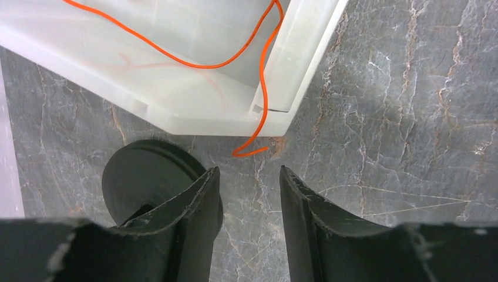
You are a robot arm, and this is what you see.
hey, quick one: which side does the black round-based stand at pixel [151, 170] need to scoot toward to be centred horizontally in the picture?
Right
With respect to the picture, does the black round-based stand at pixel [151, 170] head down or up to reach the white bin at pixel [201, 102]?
Up
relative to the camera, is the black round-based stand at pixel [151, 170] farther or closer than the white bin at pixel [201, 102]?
Farther
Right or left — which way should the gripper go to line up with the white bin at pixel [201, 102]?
Left
